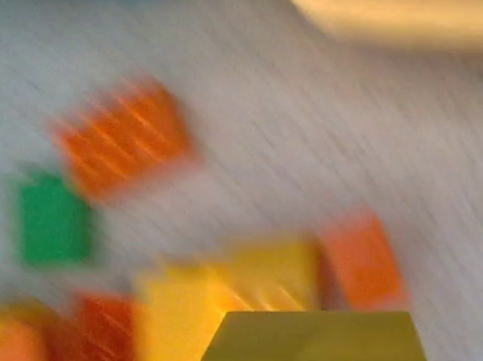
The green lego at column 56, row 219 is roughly 0.03 metres across.
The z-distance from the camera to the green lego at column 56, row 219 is 0.21 metres.
